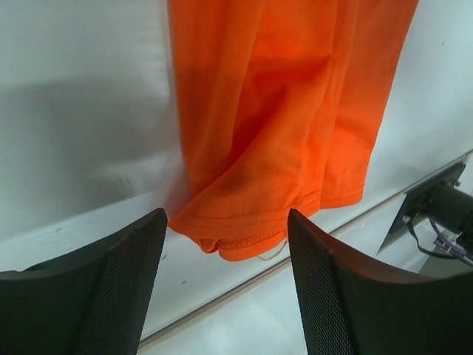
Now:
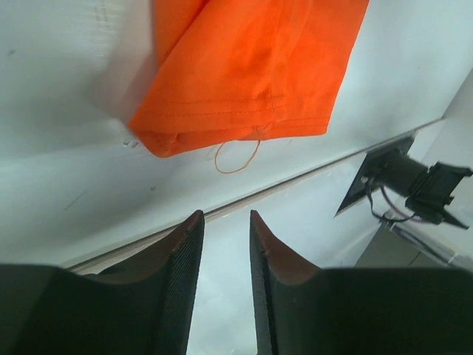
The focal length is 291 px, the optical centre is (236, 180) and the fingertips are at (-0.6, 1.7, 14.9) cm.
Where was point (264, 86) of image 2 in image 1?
[296, 192]
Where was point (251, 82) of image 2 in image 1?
[284, 193]
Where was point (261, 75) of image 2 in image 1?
[293, 185]
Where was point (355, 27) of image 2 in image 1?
[382, 106]
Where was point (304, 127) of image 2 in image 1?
[340, 200]
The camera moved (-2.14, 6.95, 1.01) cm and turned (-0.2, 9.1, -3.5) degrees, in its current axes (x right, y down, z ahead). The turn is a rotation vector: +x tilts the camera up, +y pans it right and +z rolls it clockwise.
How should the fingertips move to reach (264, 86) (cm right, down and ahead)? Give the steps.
Same point in image 1: (296, 192)
Lens distortion: small
Corrected for the turn = (296, 192) rotated by (0.2, -9.1, 3.5) degrees = (248, 193)
Shift in y = 193 - 86 = 107 px
Pixels from centre = 193 - 180 = 13 px
Depth = (focal length × move down - pixels from centre × move ahead) / shift = (291 × 6.95 - 13 × 1.01) / 107 = (2022.45 - 13.13) / 107 = 2009.32 / 107 = 18.8 cm
Right of the camera = (x - centre x) × depth / focal length = (264 - 236) × 18.8 / 291 = 1.8 cm
Down from the camera = (y - centre y) × depth / focal length = (86 - 180) × 18.8 / 291 = -6.1 cm
Offset = (right, down, depth) - fingertips = (1.8, -6.1, 18.8) - (-0.6, 1.7, 14.9) = (2.4, -7.8, 3.9) cm
Is that point where the fingertips would close? no
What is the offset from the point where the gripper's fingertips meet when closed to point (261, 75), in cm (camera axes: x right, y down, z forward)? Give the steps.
Same point in image 1: (293, 185)
Lens distortion: small
Corrected for the turn = (293, 185) rotated by (0.2, -9.1, 3.5) degrees = (246, 186)
Shift in y = 186 - 75 = 111 px
Pixels from centre = 186 - 180 = 6 px
Depth = (focal length × move down - pixels from centre × move ahead) / shift = (291 × 6.95 - 6 × 1.01) / 111 = (2022.45 - 6.06) / 111 = 2016.39 / 111 = 18.2 cm
Right of the camera = (x - centre x) × depth / focal length = (261 - 236) × 18.2 / 291 = 1.6 cm
Down from the camera = (y - centre y) × depth / focal length = (75 - 180) × 18.2 / 291 = -6.6 cm
Offset = (right, down, depth) - fingertips = (1.6, -6.6, 18.2) - (-0.6, 1.7, 14.9) = (2.2, -8.3, 3.3) cm
Is that point where the fingertips would close? no
